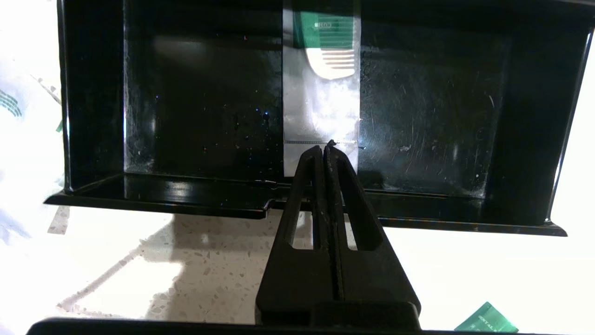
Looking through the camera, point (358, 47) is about 147 mm away.
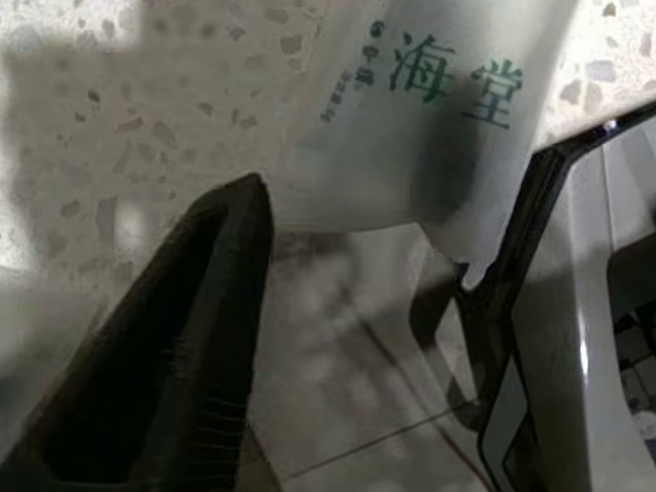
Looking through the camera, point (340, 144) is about 134 mm away.
